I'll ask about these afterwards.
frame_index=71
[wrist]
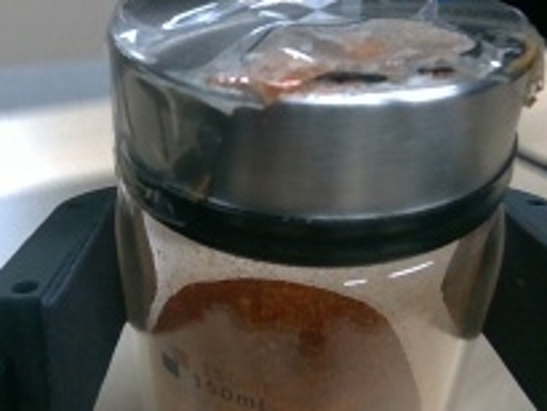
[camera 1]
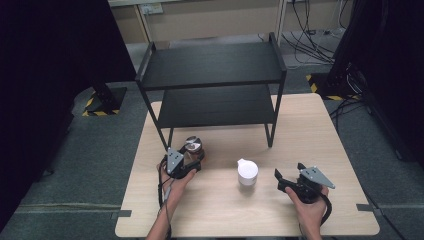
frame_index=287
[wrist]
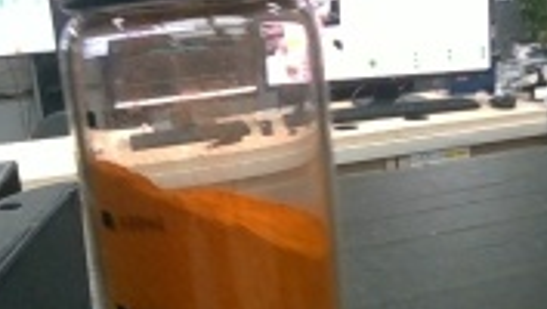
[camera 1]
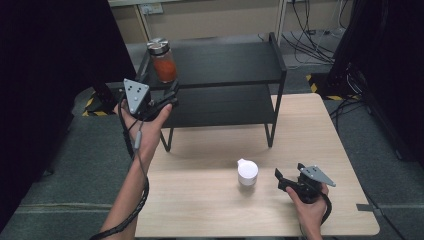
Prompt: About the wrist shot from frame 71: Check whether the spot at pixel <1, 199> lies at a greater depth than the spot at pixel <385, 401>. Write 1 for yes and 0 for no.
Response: 1

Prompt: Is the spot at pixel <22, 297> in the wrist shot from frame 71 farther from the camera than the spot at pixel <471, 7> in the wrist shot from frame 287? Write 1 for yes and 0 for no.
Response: 0

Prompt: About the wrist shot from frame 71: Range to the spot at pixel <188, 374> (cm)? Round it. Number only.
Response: 8

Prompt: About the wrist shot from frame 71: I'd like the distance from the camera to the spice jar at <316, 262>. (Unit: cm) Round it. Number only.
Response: 7

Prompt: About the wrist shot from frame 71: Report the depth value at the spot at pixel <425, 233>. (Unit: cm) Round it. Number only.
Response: 7

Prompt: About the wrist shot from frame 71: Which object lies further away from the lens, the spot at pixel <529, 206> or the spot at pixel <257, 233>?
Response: spot at pixel <529, 206>

